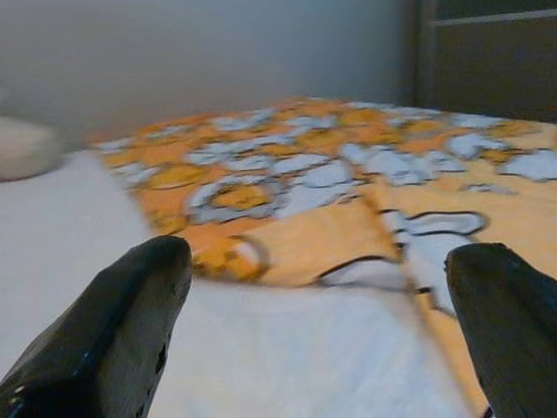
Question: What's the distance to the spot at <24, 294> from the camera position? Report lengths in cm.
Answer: 52.0 centimeters

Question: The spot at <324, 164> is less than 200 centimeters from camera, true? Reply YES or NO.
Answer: YES

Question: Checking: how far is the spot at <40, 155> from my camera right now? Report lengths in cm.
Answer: 98.6 centimeters

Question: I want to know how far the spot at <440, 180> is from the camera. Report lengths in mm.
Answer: 642 millimeters

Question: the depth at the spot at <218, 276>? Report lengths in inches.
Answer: 19.4 inches

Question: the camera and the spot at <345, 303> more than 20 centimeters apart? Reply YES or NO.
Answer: YES

